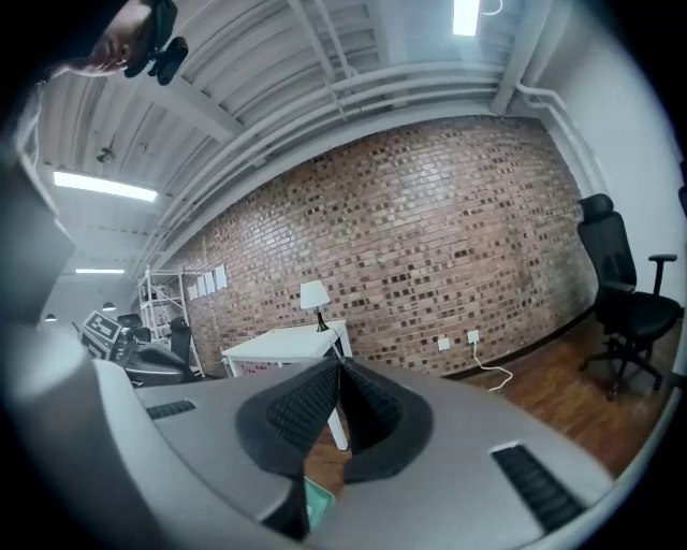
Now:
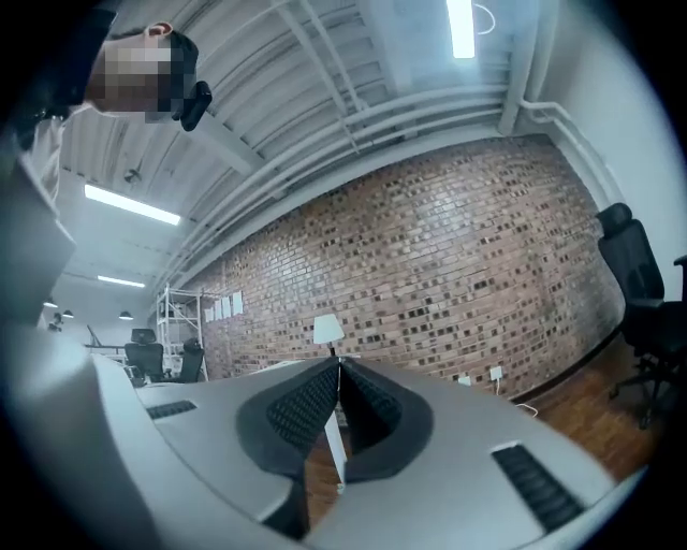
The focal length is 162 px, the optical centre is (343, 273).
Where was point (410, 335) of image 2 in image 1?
[393, 299]
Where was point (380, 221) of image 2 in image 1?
[365, 189]
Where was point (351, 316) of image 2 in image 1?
[336, 282]
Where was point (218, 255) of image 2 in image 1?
[197, 229]
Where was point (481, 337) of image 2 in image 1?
[459, 302]
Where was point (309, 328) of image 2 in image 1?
[295, 296]
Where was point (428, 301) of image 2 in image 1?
[410, 267]
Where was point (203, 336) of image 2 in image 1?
[188, 315]
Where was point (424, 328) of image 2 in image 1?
[406, 292]
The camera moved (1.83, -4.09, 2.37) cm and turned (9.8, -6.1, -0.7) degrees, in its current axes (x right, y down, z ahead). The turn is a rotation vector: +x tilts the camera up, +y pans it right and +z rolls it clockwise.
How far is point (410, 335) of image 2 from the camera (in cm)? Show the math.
Same point in image 1: (393, 299)
Lens distortion: small
With the camera's turn undone = (393, 299) rotated by (-9.8, 6.1, 0.7) degrees = (415, 331)
Shift in x = 415 − 410 = 5 px, too small to triangulate
Estimated depth ≈ 108.2 cm
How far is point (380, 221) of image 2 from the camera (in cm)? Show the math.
Same point in image 1: (365, 189)
Lens distortion: small
With the camera's turn undone = (365, 189) rotated by (-9.8, 6.1, 0.7) degrees = (382, 221)
Shift in x = 382 − 380 = 2 px, too small to triangulate
Estimated depth ≈ 131.3 cm
